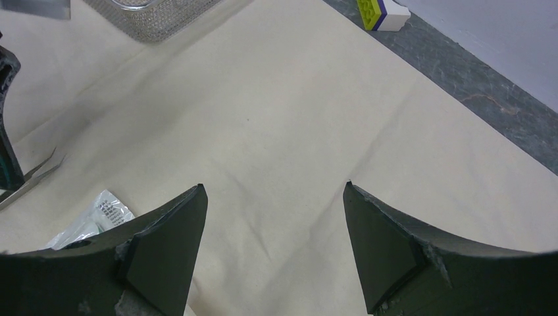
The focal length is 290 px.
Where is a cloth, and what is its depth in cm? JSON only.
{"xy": [268, 108], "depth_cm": 35.1}
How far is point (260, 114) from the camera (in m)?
0.347
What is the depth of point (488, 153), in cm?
38.7
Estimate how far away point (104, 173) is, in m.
0.292
